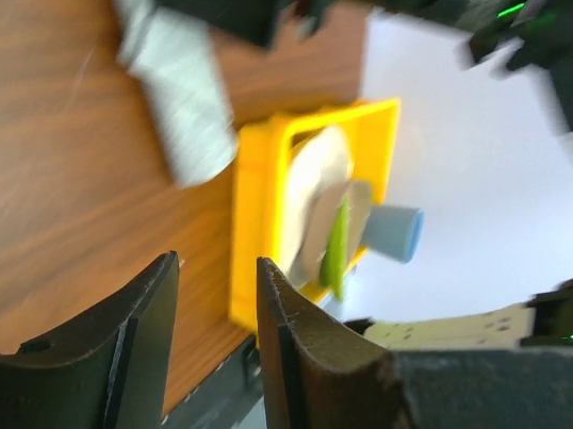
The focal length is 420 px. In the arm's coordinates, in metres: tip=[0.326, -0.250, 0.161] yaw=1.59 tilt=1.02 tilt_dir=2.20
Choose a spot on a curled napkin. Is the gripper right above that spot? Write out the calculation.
Curled napkin: pixel (166, 51)
Going straight down, the gripper lands at: (4, 183)
Offset right in the image ~ 0.100 m
Offset up in the image ~ 0.070 m
Image right, in the arm's axes = (cos(yaw), sin(yaw)) = (cos(1.59), sin(1.59)) = (-0.019, 1.000)
Image up, in the arm's axes = (-sin(yaw), cos(yaw)) = (-1.000, -0.019)
Move = offset right * image right + offset up * image up = 0.100 * (-0.019, 1.000) + 0.070 * (-1.000, -0.019) = (-0.072, 0.099) m
Goal = tip + move = (0.326, -0.250) + (-0.072, 0.099) = (0.254, -0.151) m
Length of the move = sqrt((-0.072)**2 + 0.099**2) = 0.122 m
Lined up (within 0.02 m)? 0.122 >= 0.02, so no
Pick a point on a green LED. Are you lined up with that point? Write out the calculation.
Green LED: pixel (520, 6)
Going straight down, the gripper lands at: (4, 183)
Offset right in the image ~ 0.181 m
Offset up in the image ~ 0.096 m
Image right, in the arm's axes = (cos(yaw), sin(yaw)) = (cos(1.59), sin(1.59)) = (-0.019, 1.000)
Image up, in the arm's axes = (-sin(yaw), cos(yaw)) = (-1.000, -0.019)
Move = offset right * image right + offset up * image up = 0.181 * (-0.019, 1.000) + 0.096 * (-1.000, -0.019) = (-0.099, 0.179) m
Goal = tip + move = (0.326, -0.250) + (-0.099, 0.179) = (0.227, -0.071) m
Length of the move = sqrt((-0.099)**2 + 0.179**2) = 0.205 m
Lined up (within 0.02 m)? 0.205 >= 0.02, so no
